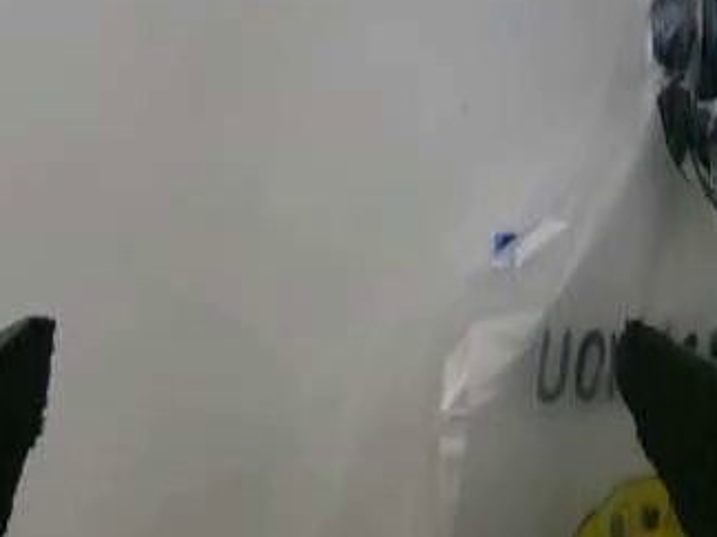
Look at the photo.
> Along the viewing direction, how far away is pixel (377, 345) (cm)?
43.6
> Work out how far pixel (366, 513) is from the camera's viewpoint. (in cm)
44.3
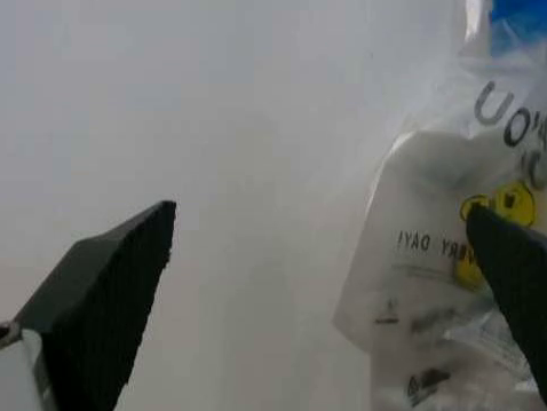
> Along the viewing direction, how far away is pixel (17, 234) (cm)?
43.4
> Work out how far pixel (433, 15) is from the camera's viewpoint. (in cm)
42.3
